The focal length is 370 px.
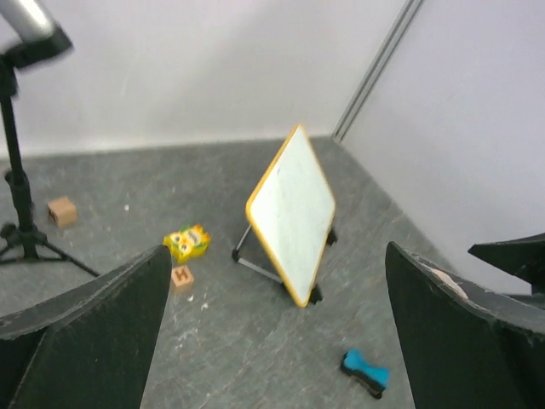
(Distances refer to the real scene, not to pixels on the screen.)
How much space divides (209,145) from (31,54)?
535mm

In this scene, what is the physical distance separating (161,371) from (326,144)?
2.405 ft

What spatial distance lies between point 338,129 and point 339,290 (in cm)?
57.0

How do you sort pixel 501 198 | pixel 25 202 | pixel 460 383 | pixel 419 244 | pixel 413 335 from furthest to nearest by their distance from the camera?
pixel 419 244 > pixel 501 198 > pixel 25 202 > pixel 413 335 > pixel 460 383

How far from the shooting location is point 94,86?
644 mm

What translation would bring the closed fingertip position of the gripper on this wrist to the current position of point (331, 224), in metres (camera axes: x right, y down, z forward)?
(0.127, 0.024, 0.648)

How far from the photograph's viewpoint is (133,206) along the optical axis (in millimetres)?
648

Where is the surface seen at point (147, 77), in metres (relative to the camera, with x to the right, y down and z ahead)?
(-0.229, -0.233, 0.682)

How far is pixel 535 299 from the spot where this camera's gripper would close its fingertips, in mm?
344

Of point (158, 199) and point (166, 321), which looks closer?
point (166, 321)

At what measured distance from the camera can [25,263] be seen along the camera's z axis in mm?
514

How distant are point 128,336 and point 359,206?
2.668 feet

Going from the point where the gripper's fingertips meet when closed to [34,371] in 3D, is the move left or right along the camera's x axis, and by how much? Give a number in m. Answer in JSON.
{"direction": "left", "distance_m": 0.045}

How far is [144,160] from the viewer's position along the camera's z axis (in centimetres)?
73.5

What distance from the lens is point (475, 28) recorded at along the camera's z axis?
76.6 centimetres

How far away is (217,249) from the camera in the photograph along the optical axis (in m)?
0.647

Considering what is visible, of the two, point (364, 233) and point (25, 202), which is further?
point (364, 233)

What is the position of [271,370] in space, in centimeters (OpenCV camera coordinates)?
(-0.2, 23.9, 53.0)

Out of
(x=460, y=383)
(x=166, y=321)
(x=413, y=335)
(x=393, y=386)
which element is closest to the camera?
(x=460, y=383)

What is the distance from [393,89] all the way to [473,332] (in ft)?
3.157

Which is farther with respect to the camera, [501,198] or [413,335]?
[501,198]

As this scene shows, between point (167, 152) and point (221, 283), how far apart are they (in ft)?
1.064

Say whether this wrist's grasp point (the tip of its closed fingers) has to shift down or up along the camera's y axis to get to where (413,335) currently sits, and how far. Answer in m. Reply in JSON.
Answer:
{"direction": "down", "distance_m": 0.022}

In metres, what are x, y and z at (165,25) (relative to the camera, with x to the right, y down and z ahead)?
(-0.182, -0.305, 0.631)

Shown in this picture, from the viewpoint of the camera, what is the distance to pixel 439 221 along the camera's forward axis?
0.897 metres

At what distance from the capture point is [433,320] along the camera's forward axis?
10.0cm

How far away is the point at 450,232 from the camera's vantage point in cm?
88.2
